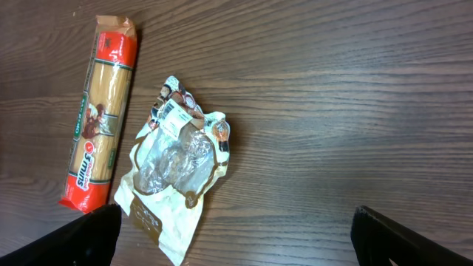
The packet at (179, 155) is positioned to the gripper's left.
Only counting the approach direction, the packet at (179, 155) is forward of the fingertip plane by 191 mm.
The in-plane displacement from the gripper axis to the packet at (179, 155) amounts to 70 mm to the left and 82 mm down.
